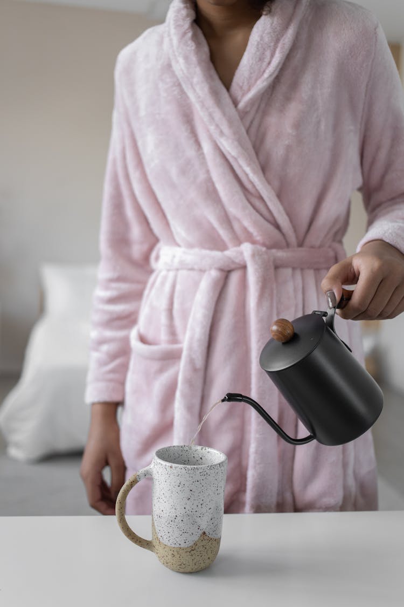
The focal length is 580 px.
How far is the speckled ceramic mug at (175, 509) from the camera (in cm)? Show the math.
Opposite edges: (174, 445), (175, 572)
Actual size ≈ 12.1 cm
Size in pixels = √((175 - 174)² + (572 - 445)²) = 127 px
Distance from the camera = focal length · actual size / size in pixels = 580 · 12.1 / 127 = 55.3 cm
